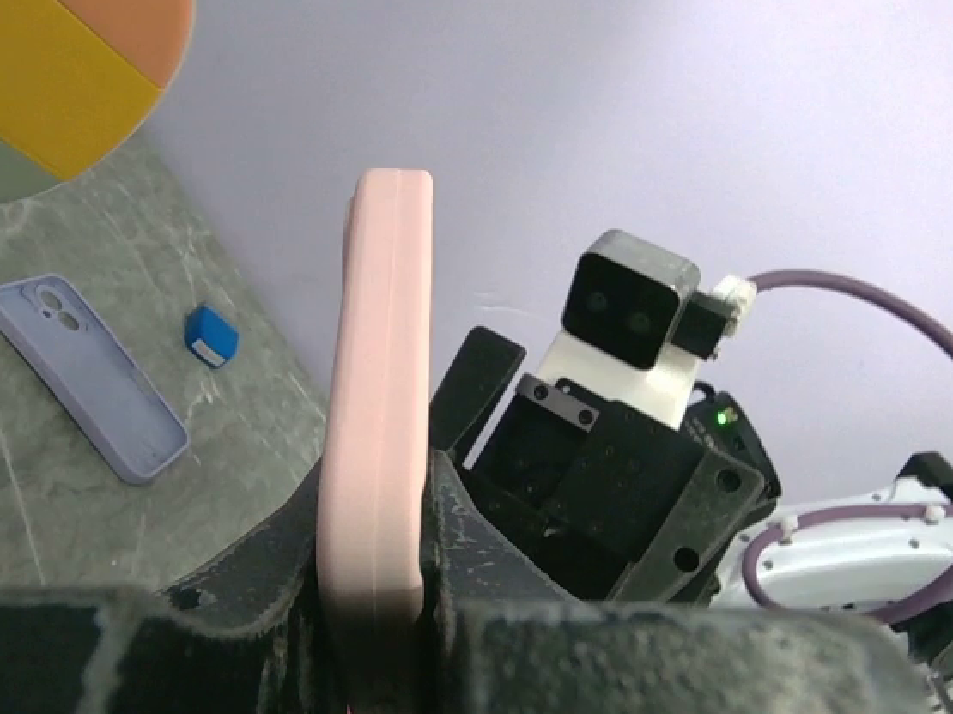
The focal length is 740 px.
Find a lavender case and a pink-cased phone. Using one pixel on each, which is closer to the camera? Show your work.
Lavender case: at (43, 316), depth ≈ 48.6 cm
Pink-cased phone: at (373, 465), depth ≈ 9.0 cm
Depths: 9.0 < 48.6
Closer to the camera: pink-cased phone
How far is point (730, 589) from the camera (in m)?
0.40
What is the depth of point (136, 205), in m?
0.69
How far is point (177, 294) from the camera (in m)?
0.66
